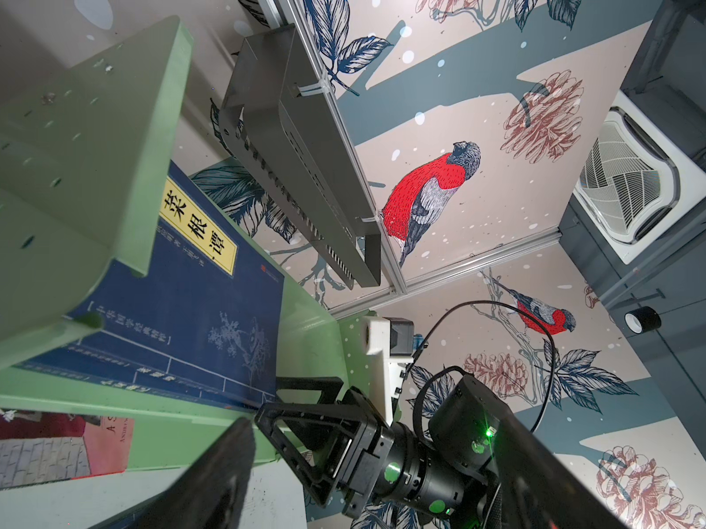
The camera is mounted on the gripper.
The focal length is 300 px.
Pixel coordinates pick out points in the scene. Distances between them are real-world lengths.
As the crow flies, the point at <34, 174> to the point at <517, 385> is 94 cm.
The direct distance between the point at <126, 347> and the point at <467, 336> works out to 87 cm.
The range from the camera to the point at <280, 360> is 34 cm.
Given the point at <430, 454> and the point at <467, 336>, the farther one from the lens is the point at <467, 336>.
As the crow flies, the point at <430, 454> to the point at <467, 88> is 49 cm.
Seen from the camera, the point at <517, 385> lies further off than the point at <34, 174> by about 64 cm.
The depth of the point at <126, 347> is 17 cm.
The z-distance from the camera to the point at <467, 88> is 47 cm.
